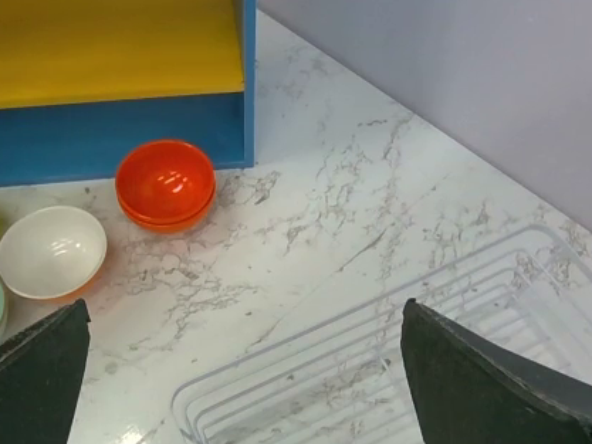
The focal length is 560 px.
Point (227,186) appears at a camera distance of 707 millimetres.
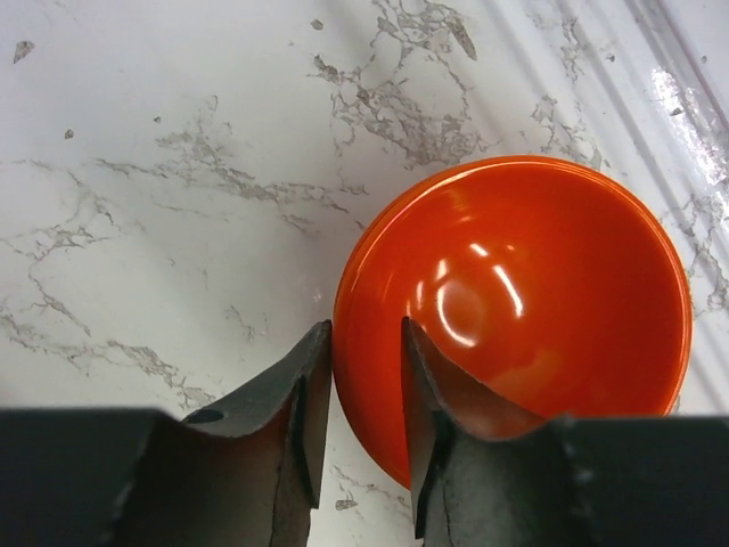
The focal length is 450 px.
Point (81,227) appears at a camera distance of 199 millimetres.
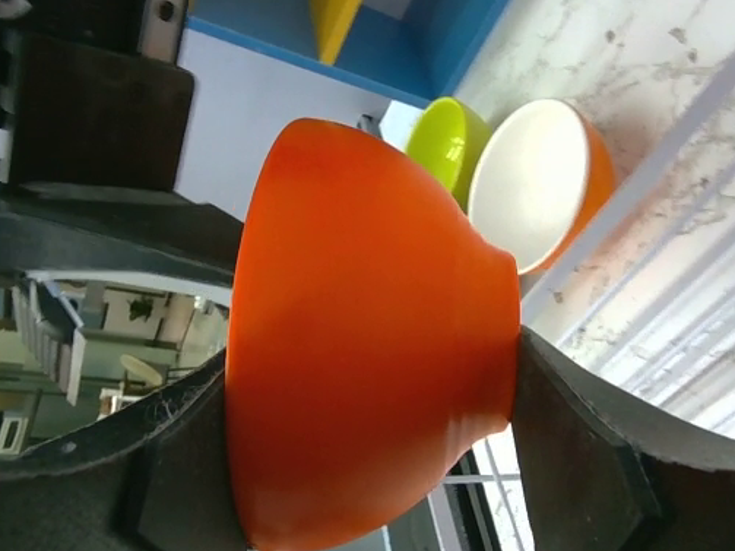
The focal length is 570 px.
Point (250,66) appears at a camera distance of 740 millimetres.
